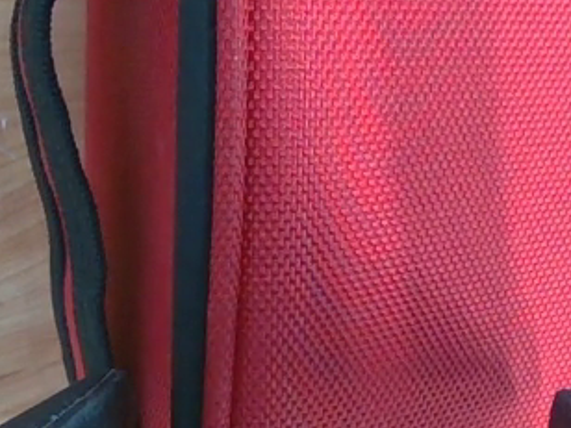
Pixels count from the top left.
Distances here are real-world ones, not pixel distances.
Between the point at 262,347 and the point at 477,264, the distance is 4.3 cm.
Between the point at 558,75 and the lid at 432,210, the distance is 3.6 cm.
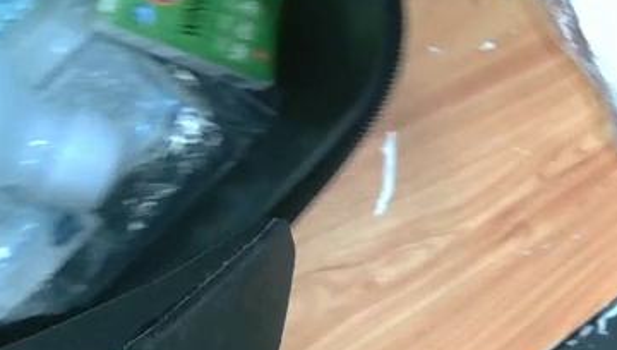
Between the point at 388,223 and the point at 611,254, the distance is 11.9 cm.
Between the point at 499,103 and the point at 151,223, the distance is 15.1 cm.
